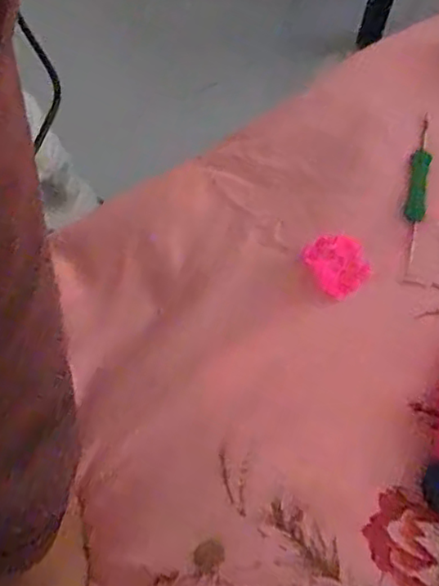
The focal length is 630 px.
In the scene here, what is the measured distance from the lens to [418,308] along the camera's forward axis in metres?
0.488

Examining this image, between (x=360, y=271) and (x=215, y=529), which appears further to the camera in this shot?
(x=360, y=271)

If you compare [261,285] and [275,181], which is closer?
[261,285]

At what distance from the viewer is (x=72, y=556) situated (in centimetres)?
42.7

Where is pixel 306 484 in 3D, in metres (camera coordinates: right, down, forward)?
(0.057, 0.121, 0.450)

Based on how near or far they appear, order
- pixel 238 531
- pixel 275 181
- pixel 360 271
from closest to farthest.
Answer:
pixel 238 531 < pixel 360 271 < pixel 275 181

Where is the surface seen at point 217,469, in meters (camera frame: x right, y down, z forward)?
(-0.003, 0.114, 0.453)

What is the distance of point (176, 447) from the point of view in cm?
45.9

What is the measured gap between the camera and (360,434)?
0.463 metres

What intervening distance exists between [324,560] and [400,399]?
0.380ft

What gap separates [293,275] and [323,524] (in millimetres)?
169

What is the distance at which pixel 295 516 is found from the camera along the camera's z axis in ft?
1.446

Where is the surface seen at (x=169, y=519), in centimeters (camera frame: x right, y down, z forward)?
(-3.3, 14.1, 43.8)

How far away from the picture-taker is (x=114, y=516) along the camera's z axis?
0.439m

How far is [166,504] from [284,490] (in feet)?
0.257

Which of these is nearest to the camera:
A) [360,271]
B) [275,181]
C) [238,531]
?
[238,531]

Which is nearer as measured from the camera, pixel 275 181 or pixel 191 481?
pixel 191 481

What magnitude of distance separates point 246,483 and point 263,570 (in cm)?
5.0

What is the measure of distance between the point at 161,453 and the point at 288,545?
9.8cm

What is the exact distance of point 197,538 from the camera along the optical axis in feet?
1.425

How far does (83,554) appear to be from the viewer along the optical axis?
0.430 metres

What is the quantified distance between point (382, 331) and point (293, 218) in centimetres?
11.6

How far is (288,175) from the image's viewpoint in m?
0.554
